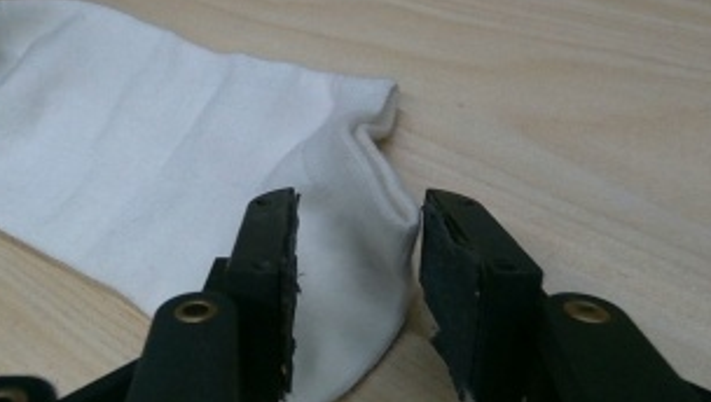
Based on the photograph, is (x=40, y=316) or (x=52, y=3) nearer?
(x=40, y=316)

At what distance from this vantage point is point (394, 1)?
16.6 centimetres

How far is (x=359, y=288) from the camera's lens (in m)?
0.105

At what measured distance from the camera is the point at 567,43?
0.496 ft

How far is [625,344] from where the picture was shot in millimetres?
65

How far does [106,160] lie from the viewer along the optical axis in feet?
0.487

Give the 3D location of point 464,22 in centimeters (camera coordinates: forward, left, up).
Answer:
(15.9, -3.3, 5.5)

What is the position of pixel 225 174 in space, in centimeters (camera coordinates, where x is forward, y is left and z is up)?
(13.4, 3.5, 0.7)

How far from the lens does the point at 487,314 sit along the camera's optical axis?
7.3 cm

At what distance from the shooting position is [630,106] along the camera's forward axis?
0.140m

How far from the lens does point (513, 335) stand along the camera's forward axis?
7.4 cm

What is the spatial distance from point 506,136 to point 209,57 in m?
0.095

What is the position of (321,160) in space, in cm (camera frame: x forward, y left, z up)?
(12.2, 0.8, 1.0)

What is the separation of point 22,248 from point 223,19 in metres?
0.098

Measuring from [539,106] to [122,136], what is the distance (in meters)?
0.123

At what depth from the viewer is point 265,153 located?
0.136m

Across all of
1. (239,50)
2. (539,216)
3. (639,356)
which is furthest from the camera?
(239,50)

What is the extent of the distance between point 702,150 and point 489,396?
0.317 feet

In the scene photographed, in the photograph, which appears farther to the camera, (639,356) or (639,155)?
(639,155)

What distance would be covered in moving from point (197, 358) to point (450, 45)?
0.126 metres

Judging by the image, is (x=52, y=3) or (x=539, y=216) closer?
(x=539, y=216)

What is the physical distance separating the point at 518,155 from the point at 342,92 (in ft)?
0.162

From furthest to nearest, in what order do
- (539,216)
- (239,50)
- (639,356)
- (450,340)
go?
(239,50)
(539,216)
(450,340)
(639,356)
